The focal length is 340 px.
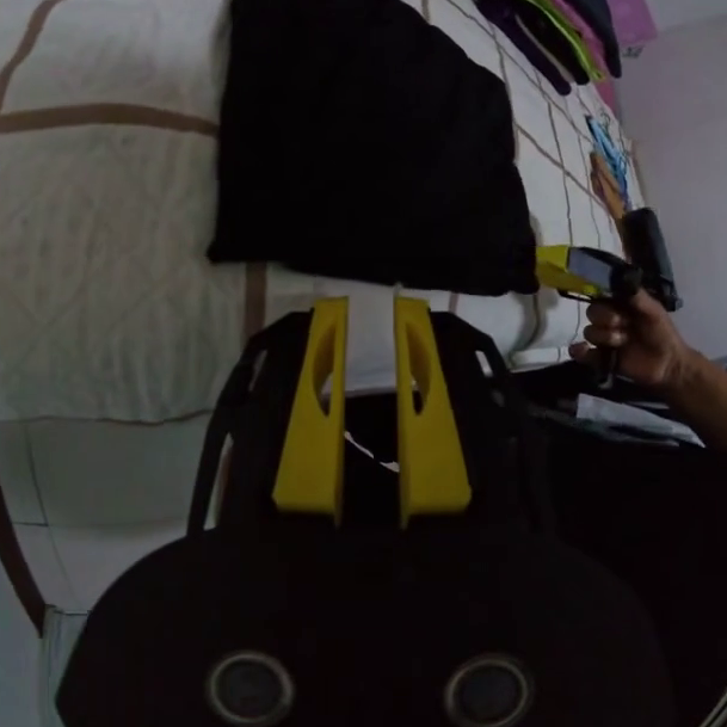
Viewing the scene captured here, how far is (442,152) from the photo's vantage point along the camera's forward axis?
29.4cm

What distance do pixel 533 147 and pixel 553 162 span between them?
0.103 meters

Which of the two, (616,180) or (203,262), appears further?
(616,180)

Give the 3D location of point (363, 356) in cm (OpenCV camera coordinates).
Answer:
(0.0, -0.6, 29.2)

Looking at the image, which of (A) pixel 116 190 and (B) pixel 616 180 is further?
(B) pixel 616 180

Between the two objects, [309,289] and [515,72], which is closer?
[309,289]

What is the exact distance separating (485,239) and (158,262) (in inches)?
12.61

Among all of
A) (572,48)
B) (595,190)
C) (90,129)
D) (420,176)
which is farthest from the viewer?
(595,190)

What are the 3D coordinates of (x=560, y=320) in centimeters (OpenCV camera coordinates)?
(34.9, -6.5, 53.0)

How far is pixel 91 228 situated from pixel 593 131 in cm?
135.4

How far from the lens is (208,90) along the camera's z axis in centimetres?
17.4

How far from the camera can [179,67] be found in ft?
0.518

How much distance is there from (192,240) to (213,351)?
7.4 cm

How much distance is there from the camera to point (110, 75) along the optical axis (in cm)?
12.9

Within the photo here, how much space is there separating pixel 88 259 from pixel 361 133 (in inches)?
8.93

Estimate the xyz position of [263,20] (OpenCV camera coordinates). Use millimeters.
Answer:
(-84, -276, 170)

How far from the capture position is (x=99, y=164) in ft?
0.464

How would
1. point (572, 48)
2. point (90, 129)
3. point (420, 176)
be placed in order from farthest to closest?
point (572, 48) > point (420, 176) > point (90, 129)

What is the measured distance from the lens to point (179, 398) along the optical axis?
0.699ft

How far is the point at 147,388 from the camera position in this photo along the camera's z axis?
19.8cm

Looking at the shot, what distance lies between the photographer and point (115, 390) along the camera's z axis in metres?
0.186

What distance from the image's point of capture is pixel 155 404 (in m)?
0.207

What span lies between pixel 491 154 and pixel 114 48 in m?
0.422
